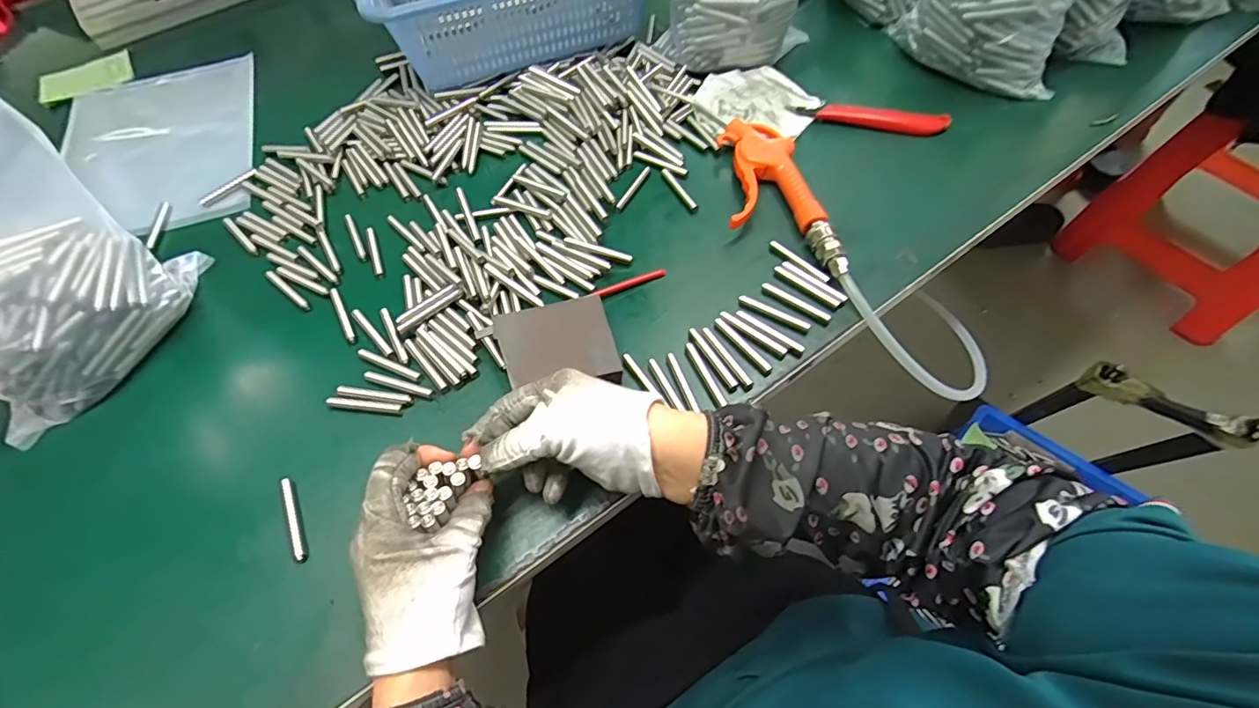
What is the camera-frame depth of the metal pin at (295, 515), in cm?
35.2
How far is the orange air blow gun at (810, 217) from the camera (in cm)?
46.3
